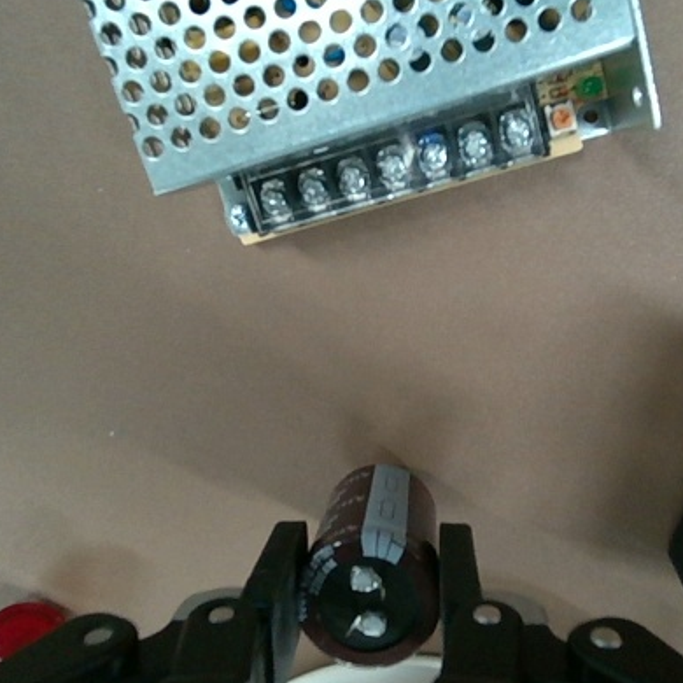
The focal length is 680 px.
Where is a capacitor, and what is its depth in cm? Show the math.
Pixel: (370, 573)
Opposite edges: (307, 564), (436, 564)
Size in the image = 436 - 307 = 129 px
True size ≈ 2.7 cm
Distance = focal length × true size / size in the image = 680 × 2.7 / 129 = 14.2 cm
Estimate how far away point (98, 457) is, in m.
0.195
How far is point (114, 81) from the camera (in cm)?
12.4
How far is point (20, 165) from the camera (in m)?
0.172
